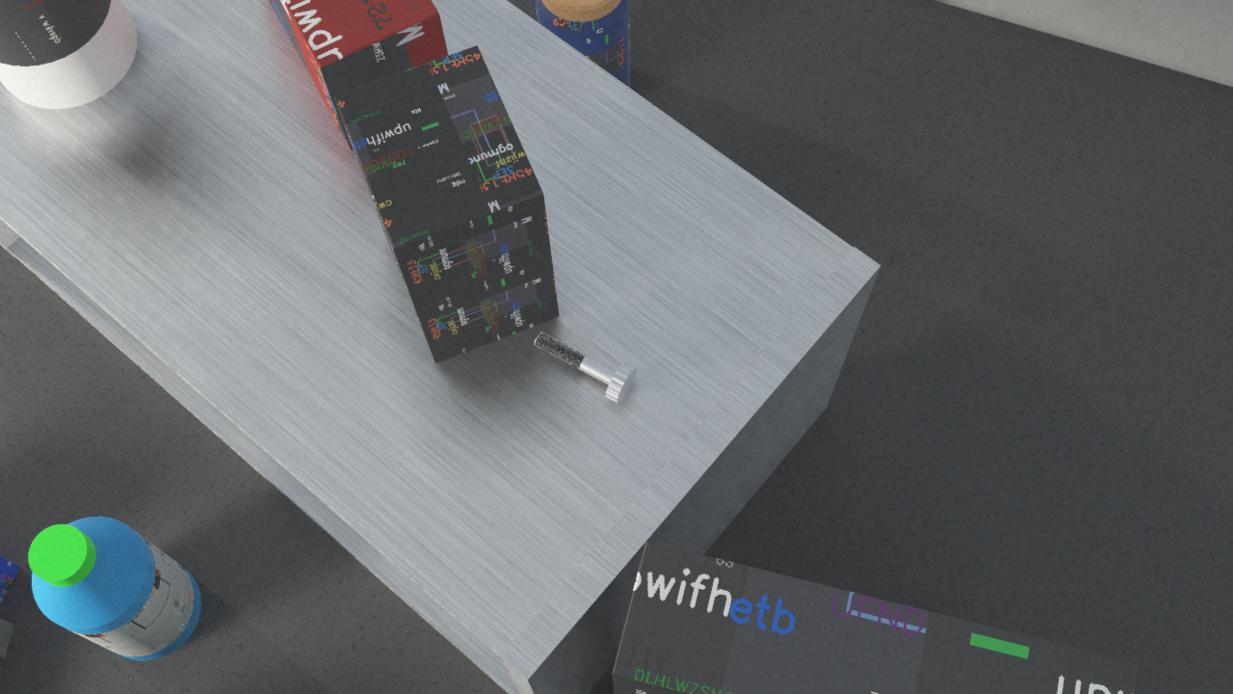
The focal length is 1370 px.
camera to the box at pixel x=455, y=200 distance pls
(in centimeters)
55.9 centimetres

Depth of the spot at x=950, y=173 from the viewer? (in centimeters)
94.4 centimetres

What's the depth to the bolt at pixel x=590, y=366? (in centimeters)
65.4 centimetres

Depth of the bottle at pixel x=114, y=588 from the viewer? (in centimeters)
72.7 centimetres

